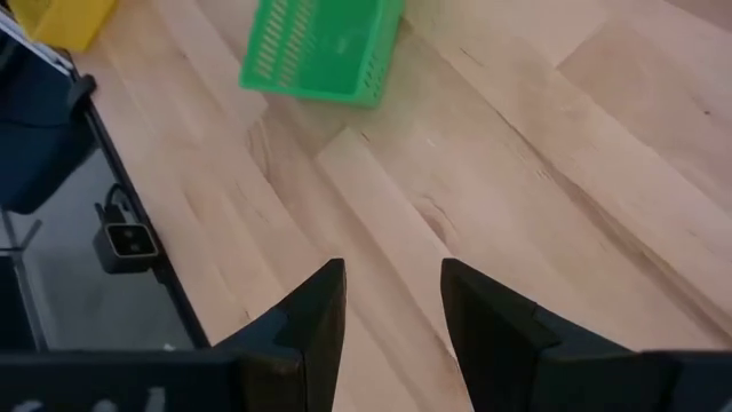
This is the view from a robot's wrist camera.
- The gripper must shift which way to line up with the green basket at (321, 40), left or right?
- Left.
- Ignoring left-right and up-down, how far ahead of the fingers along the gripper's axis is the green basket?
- Roughly 27.6cm.
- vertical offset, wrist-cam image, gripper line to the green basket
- Up by 8.1cm.
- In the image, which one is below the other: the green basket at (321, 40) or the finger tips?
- The finger tips.
